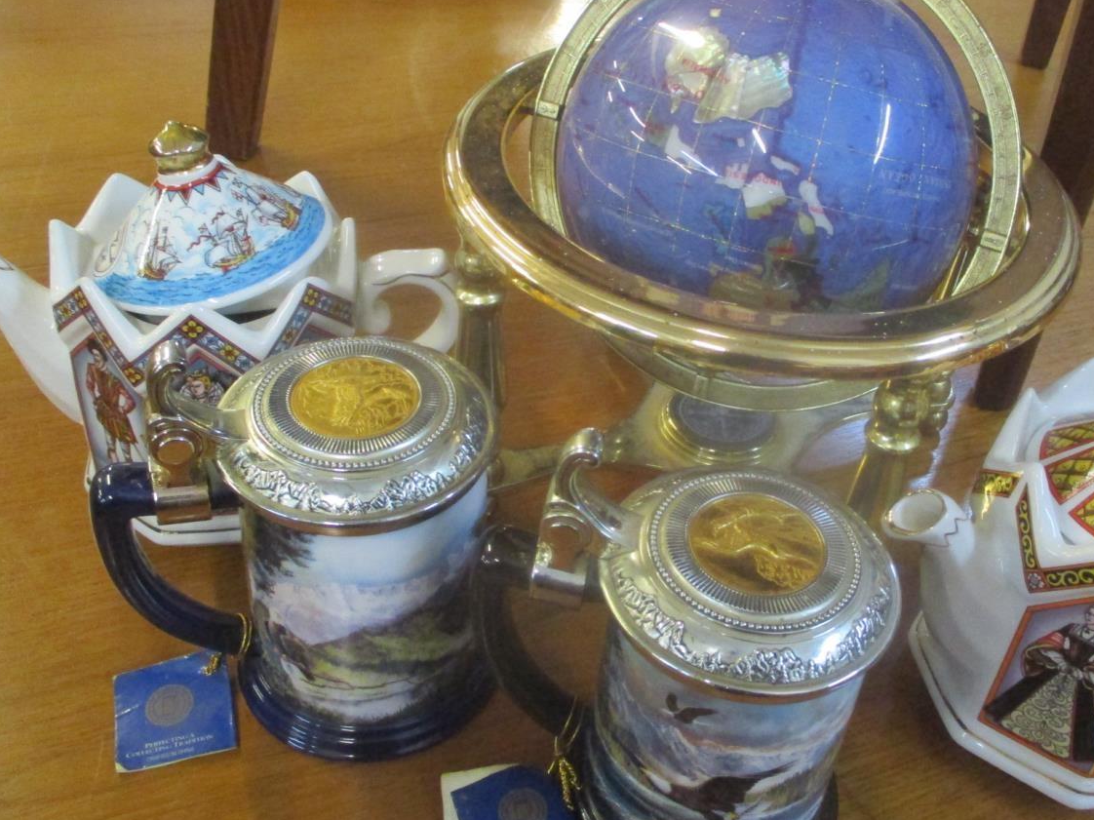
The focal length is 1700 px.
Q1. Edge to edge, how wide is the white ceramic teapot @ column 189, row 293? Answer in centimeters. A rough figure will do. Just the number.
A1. 21

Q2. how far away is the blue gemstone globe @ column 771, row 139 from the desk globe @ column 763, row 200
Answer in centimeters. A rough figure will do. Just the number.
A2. 3

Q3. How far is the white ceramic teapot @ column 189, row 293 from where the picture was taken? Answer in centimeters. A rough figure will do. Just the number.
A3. 79

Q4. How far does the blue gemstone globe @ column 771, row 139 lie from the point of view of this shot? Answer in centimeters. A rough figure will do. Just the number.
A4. 75

